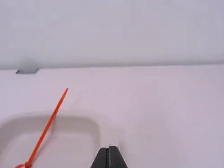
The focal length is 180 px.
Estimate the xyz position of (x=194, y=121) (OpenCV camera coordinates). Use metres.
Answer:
(0.170, 0.077, 0.358)

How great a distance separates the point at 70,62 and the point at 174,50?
34.0 centimetres

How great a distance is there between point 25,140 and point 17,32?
0.354 meters

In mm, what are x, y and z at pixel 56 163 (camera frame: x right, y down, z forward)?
(-89, 130, 275)

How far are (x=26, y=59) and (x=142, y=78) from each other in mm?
376

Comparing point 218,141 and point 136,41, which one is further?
point 136,41

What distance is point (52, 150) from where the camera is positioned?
297mm

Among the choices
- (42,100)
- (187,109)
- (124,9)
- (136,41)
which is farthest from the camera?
(136,41)

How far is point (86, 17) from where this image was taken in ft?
1.672

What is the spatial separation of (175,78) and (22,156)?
41.9 cm

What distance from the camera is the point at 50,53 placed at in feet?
1.829

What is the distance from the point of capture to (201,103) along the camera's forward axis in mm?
406

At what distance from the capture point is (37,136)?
32.2 centimetres

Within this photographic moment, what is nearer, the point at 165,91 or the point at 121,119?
the point at 121,119

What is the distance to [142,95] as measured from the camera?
0.433m

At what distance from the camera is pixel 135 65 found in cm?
59.1

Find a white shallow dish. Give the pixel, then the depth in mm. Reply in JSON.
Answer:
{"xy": [77, 131], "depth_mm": 327}

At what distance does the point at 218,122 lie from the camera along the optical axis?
357 mm
